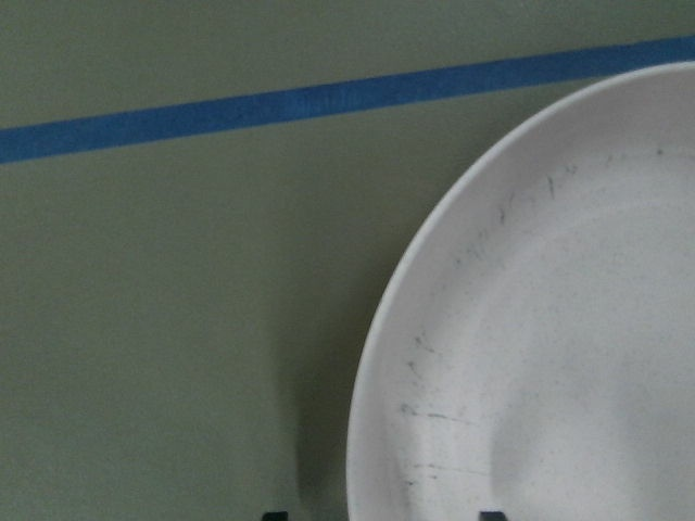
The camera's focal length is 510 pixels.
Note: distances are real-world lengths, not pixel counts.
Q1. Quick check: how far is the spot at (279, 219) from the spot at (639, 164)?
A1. 12.0 cm

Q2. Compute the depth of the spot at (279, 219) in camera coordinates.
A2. 15.9 cm

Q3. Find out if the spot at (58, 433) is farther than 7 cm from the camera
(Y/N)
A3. Y

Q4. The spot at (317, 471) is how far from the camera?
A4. 16.3 cm

